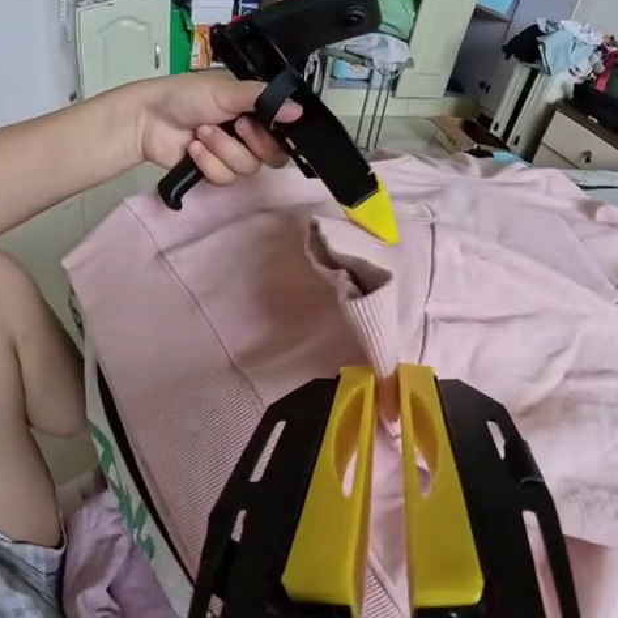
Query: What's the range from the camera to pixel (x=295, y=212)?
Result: around 12.9 in
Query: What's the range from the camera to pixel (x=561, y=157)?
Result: around 60.2 in
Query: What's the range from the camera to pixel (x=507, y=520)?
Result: around 2.2 in
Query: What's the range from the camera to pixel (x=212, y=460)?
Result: around 7.5 in
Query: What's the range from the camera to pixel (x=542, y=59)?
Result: around 55.8 in
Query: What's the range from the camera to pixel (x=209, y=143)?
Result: around 9.9 in
